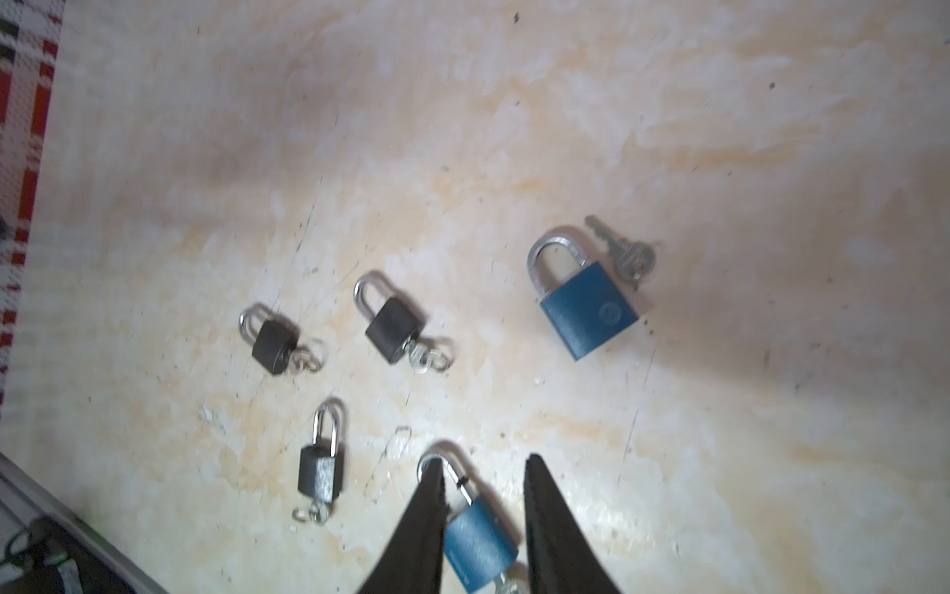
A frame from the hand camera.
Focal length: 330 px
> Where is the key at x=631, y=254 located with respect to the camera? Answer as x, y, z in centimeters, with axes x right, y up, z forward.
[7.9, 1.8, 17.4]
